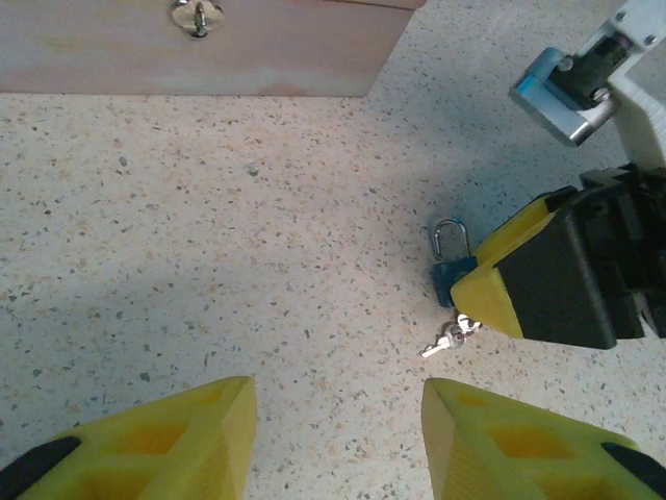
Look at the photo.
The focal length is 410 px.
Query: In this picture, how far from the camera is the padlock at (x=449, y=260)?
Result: 244 millimeters from the camera.
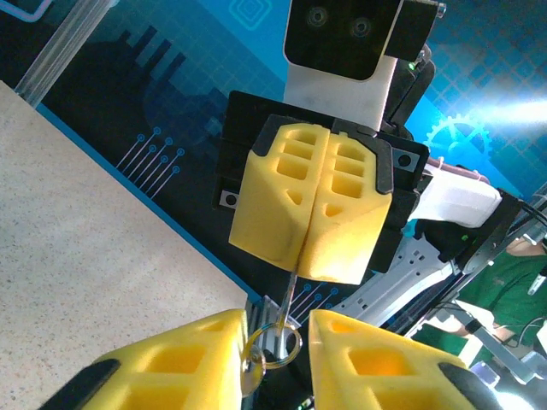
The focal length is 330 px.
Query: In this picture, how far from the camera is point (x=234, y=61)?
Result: 746 millimeters from the camera.
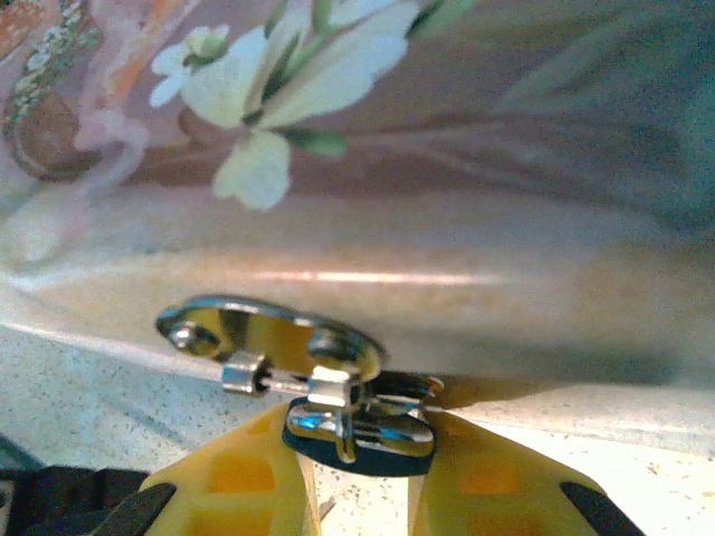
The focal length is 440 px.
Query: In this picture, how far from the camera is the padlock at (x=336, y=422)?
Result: 67 millimeters from the camera.
